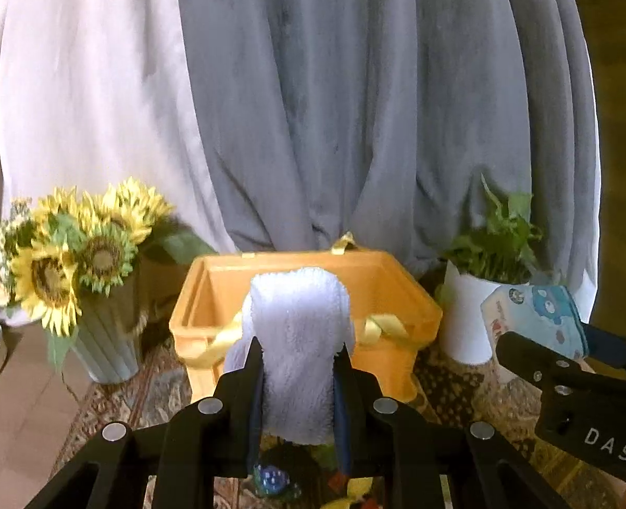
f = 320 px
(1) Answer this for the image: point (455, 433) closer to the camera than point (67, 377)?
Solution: yes
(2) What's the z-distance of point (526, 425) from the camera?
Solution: 32cm
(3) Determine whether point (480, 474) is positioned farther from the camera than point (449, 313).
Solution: no
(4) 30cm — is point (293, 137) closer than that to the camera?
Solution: no
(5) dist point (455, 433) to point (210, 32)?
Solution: 51cm
